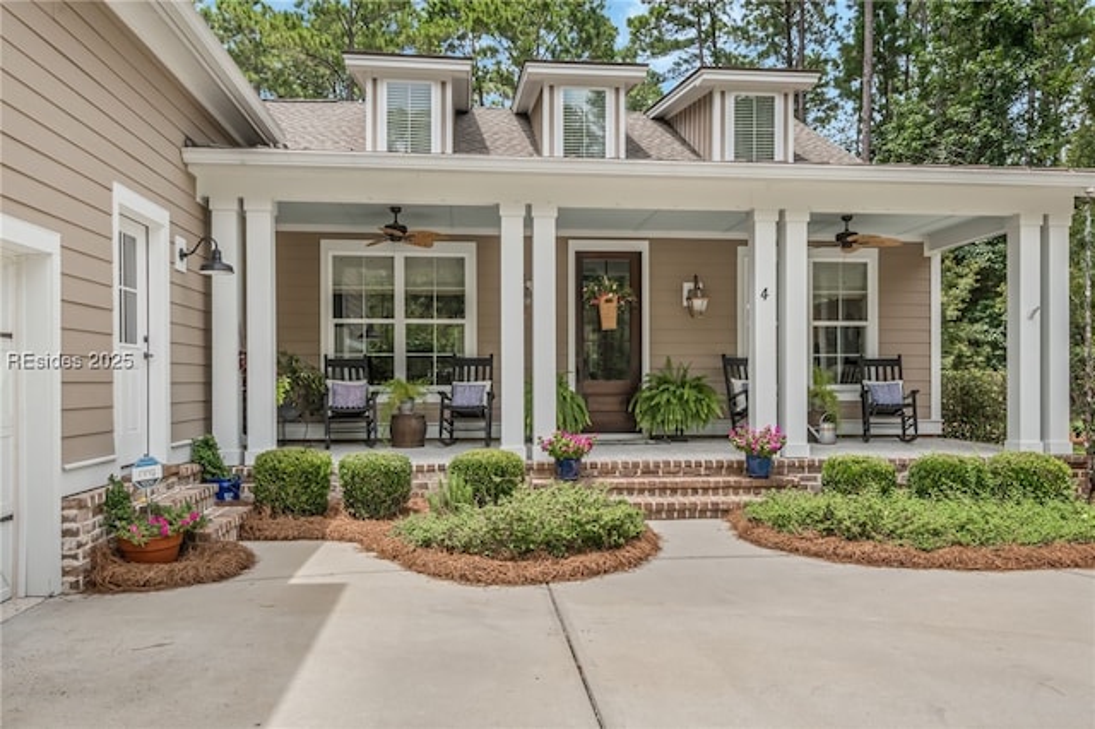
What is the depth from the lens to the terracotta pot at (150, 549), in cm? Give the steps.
Edge pixels: (118, 548), (183, 542)
Actual size parallel to the image plane ≈ 36.7 cm
Size in the image = √((183 - 118)² + (548 - 542)²) = 65 px
Focal length ≈ 760 px
Depth = focal length × actual size / size in the image = 760 × 36.7 / 65 = 429.1 cm
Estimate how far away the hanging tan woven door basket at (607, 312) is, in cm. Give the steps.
Edge pixels: (608, 293), (608, 331)
Actual size parallel to the image plane ≈ 42.2 cm
Size in the image = 331 - 293 = 38 px
Depth = focal length × actual size / size in the image = 760 × 42.2 / 38 = 844.0 cm
